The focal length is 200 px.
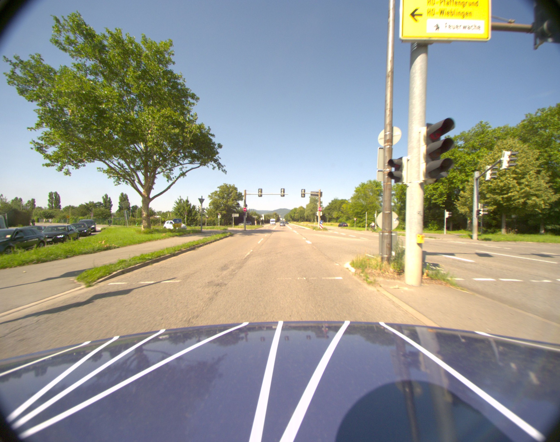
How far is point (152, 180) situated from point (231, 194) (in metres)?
34.9

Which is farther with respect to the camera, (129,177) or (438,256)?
(129,177)

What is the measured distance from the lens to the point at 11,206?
120 feet

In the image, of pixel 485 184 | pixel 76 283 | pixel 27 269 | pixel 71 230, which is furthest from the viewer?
pixel 485 184

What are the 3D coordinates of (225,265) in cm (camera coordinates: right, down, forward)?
(-208, 159, 734)

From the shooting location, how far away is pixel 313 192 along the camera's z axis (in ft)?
106

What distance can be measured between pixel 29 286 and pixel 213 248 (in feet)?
23.1

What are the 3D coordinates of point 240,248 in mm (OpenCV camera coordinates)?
(-2410, 1514, 11596)

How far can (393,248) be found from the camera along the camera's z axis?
5715 millimetres

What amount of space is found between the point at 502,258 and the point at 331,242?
848cm

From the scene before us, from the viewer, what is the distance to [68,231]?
53.4 ft

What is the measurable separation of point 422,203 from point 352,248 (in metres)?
7.53

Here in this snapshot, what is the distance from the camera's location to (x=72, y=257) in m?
9.20

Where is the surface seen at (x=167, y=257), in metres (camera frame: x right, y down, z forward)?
(-5.01, 1.53, 8.69)

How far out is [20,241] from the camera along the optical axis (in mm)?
9705

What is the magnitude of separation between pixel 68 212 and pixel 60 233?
77.9m

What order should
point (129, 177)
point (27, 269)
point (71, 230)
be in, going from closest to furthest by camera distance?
point (27, 269) < point (71, 230) < point (129, 177)

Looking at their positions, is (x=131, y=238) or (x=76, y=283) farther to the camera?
(x=131, y=238)

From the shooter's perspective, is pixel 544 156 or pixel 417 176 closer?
pixel 417 176

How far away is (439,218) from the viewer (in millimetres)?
37423

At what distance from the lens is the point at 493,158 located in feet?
66.1

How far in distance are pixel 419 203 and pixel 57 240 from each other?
22.7 meters

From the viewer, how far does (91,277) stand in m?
5.69
